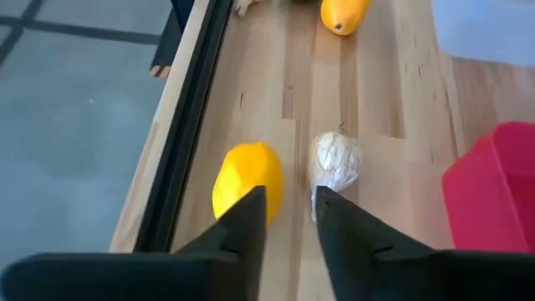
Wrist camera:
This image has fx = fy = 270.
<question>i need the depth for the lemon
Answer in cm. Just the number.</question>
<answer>18</answer>
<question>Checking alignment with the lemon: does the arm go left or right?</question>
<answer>left</answer>
